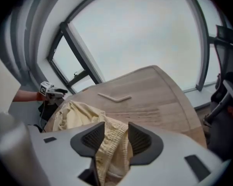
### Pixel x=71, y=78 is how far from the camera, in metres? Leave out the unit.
1.066

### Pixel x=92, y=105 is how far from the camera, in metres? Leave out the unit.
0.281

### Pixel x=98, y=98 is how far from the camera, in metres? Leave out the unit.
0.309

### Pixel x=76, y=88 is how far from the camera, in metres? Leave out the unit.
1.212

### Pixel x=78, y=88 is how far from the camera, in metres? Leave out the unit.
1.215

